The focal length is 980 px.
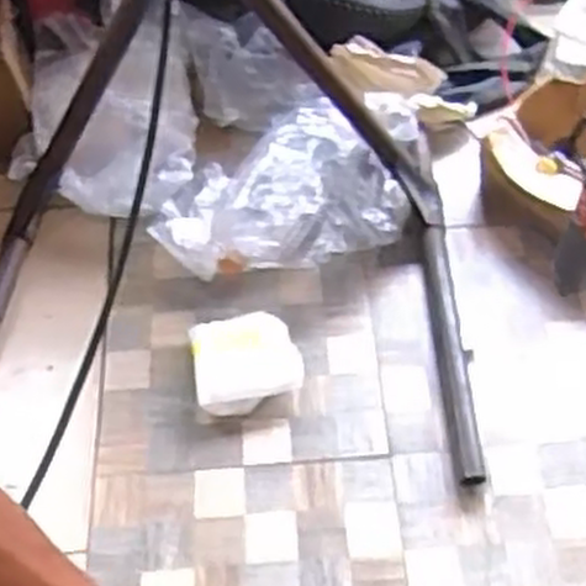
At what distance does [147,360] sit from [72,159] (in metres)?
0.364

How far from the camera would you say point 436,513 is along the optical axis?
131.4 cm

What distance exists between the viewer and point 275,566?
50.52 inches

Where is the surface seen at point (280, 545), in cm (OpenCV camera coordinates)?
(-1.5, 32.4, 129.5)

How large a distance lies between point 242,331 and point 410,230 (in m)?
0.341

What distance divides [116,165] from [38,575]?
1221mm

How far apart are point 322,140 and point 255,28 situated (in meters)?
0.261

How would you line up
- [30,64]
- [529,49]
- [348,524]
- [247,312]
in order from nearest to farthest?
[348,524] → [247,312] → [30,64] → [529,49]

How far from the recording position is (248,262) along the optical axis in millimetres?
1523

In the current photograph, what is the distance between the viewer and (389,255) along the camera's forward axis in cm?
158.6

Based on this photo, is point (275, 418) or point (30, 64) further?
point (30, 64)

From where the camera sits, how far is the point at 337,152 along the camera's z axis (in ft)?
4.986

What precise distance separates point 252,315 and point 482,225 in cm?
42.5

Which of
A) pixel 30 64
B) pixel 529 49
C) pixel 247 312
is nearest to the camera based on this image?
pixel 247 312

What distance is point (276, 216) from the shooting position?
1.534 m

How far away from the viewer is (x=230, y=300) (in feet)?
4.946

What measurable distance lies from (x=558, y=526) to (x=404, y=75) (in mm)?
788

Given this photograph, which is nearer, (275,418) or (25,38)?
(275,418)

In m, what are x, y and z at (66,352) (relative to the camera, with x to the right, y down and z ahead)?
(-0.331, 0.085, 1.470)

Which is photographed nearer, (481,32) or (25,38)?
(25,38)

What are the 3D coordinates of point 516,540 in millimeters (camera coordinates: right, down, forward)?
(290, 320, 1284)

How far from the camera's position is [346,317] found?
4.934 feet

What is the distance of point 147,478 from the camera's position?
4.454 feet
